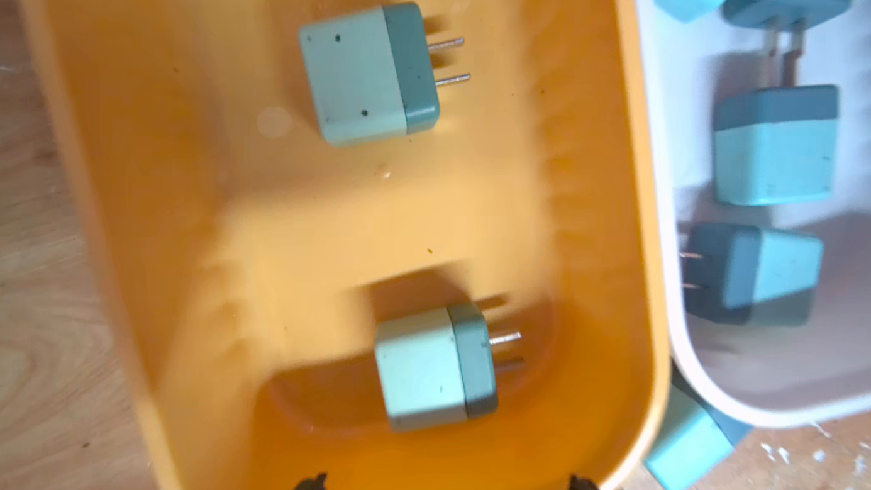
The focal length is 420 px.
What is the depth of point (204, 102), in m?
0.171
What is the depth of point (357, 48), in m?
0.152
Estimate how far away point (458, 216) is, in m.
0.190
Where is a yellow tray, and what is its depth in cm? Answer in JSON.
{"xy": [264, 238], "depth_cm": 18.1}
